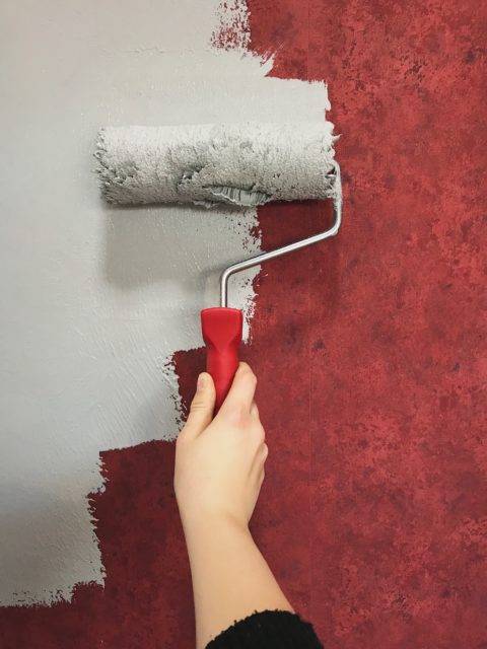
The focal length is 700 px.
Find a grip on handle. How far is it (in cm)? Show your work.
Pixel: (221, 346)
Opposite edges: (217, 410), (221, 306)
Apparent span = sqrt((221 - 217)**2 + (410 - 306)**2) = 104 px
Physical span ~ 8.8 cm
Distance from the camera = focal length * physical span / apparent span = 700 * 8.8 / 104 = 59.2 cm
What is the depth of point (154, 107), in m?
0.651
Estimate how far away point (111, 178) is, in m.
0.623
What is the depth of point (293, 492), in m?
0.677
